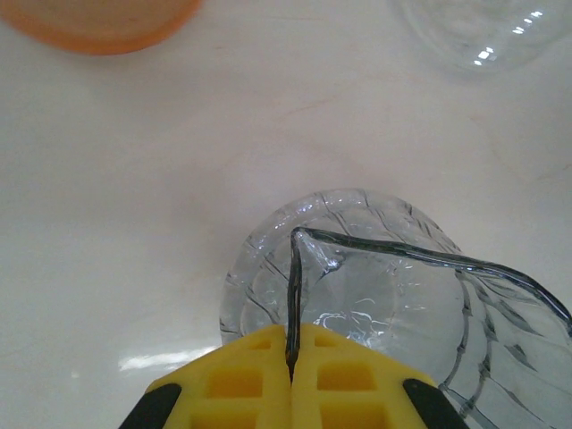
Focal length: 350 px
From this vantage point, how far off is the point at 504,227?
Depth: 21.9 cm.
depth from camera for the point at 545,31
Its depth is about 21.5 cm.
What is the distance between the camera and the point at 536,69?
21.6 cm from the camera.
Give me the range from the camera to the point at 113,324.
16.6 cm from the camera.
I need the actual distance from the point at 545,31 to the point at 113,324, not the on-screen one.
It's about 29.7 cm.
Can you tell how far the point at 178,50 is from the camera?
The depth is 16.4 cm.
In three-dimensional space, how far apart are the point at 504,227 and the point at 178,50?
approx 21.4 cm
Camera distance of the point at 120,83?
It's roughly 15.9 cm from the lens.
